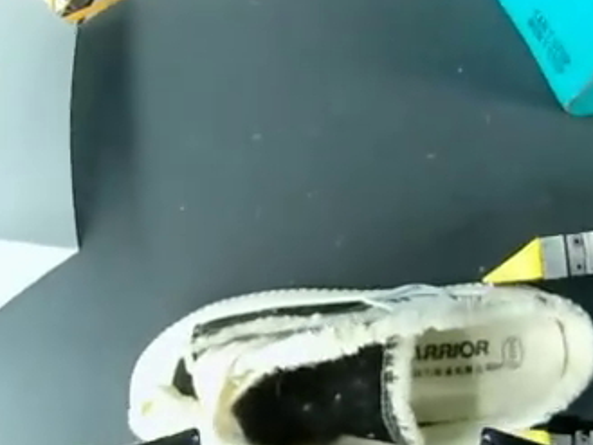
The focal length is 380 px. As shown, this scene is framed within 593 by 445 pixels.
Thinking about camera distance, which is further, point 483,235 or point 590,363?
point 483,235

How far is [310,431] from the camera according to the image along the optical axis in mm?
162

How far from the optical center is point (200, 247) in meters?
0.256

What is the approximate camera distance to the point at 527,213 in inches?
8.02

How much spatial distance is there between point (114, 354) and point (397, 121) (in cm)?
26.5

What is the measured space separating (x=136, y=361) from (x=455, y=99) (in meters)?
0.290

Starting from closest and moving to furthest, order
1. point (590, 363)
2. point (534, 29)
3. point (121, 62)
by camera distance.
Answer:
point (590, 363) < point (534, 29) < point (121, 62)

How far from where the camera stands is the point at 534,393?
0.153 metres

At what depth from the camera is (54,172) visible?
287mm

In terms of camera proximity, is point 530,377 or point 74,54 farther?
point 74,54

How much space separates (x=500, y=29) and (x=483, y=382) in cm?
25.0

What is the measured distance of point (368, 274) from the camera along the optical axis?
0.222 metres

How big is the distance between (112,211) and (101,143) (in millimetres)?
70

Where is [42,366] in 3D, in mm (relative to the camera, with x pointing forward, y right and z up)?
(283, -245, -118)

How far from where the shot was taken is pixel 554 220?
0.649ft

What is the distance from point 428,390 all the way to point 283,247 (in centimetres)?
12.2

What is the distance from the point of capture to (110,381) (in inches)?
10.14

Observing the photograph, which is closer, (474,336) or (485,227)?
(474,336)

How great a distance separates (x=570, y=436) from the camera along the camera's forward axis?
128mm

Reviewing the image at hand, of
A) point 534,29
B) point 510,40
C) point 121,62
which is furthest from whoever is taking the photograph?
point 121,62

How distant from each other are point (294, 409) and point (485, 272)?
13.4 centimetres

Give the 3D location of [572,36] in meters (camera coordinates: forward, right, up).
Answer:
(0.164, 0.154, 0.123)

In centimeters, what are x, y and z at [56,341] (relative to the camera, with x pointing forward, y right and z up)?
(28.1, -21.8, -9.2)
